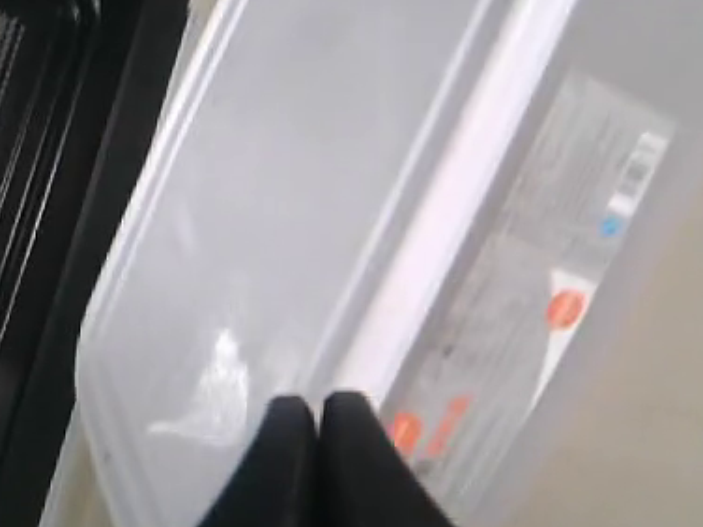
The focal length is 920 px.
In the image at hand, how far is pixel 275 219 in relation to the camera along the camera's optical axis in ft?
0.682

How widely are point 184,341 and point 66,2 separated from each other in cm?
22.5

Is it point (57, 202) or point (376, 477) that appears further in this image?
point (57, 202)

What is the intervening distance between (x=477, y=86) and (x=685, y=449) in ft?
0.261

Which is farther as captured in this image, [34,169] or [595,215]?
[34,169]

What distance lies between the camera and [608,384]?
0.649 feet

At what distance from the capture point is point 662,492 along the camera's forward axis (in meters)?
0.180

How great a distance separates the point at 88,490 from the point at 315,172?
244 millimetres

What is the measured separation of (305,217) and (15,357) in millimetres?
233

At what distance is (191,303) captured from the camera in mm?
230

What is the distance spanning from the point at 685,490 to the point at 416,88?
90 mm

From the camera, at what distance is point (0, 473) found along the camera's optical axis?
38.6cm

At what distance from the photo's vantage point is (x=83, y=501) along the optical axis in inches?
15.30

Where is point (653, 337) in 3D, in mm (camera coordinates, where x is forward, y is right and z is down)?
(192, 61, 15)

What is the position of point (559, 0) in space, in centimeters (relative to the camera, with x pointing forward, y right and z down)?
(15.4, 3.5, -4.4)

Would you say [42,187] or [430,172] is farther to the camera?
[42,187]

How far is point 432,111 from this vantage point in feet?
0.553

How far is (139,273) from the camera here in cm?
25.8

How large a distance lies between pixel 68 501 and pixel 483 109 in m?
0.300

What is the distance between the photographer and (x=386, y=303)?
0.546 feet

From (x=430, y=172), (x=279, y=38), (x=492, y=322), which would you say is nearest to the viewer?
(x=430, y=172)

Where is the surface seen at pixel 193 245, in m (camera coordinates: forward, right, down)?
(0.237, -0.041, -0.005)

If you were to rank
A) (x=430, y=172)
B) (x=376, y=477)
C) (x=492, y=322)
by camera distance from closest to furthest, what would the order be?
(x=376, y=477)
(x=430, y=172)
(x=492, y=322)
